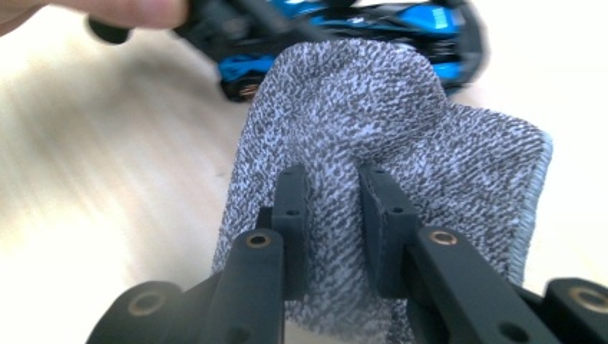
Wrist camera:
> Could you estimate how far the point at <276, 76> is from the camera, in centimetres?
10.2 cm
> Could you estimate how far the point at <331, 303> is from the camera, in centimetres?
7.7 cm
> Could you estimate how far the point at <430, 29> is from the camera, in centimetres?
17.2 cm
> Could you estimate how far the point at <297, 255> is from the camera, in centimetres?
6.9 cm
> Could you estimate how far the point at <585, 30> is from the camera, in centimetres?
20.3 cm
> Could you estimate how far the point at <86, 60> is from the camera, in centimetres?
21.1 cm
